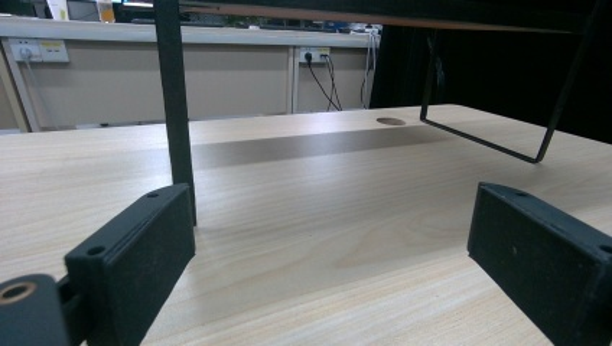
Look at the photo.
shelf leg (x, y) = (175, 108)
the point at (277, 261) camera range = 23.7 cm
